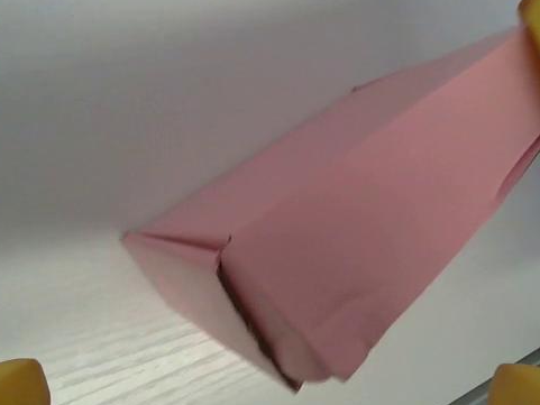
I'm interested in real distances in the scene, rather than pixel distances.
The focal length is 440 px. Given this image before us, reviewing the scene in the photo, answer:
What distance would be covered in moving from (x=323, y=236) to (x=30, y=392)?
0.226ft

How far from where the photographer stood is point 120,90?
0.180 meters

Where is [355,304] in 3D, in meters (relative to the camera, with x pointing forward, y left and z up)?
(0.097, -0.019, -0.023)

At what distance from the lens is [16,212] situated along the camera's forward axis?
0.160m

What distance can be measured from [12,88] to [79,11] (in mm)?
39

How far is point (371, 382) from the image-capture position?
0.811 feet

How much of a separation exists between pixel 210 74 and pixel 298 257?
0.425ft

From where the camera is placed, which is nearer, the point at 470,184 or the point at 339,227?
the point at 339,227

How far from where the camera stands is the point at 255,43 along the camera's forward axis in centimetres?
21.2

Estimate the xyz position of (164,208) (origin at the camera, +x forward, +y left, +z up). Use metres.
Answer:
(0.188, 0.045, -0.003)

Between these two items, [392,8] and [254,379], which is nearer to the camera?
[254,379]

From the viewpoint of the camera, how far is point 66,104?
17.0 cm

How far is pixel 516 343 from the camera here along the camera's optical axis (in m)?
0.320

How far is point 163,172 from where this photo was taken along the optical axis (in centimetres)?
18.8

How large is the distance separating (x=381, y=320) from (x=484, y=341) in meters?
0.246

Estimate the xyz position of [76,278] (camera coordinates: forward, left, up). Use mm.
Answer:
(170, 76, -30)

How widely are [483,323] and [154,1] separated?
282 mm

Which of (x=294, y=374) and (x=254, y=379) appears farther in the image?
(x=254, y=379)

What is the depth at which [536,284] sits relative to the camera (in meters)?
0.332

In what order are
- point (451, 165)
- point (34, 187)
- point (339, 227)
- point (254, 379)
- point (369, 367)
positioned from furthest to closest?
point (369, 367), point (254, 379), point (34, 187), point (451, 165), point (339, 227)

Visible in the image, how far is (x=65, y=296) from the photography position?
168mm

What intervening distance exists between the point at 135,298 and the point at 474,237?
0.732ft

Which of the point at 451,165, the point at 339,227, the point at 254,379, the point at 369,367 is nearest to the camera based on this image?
the point at 339,227
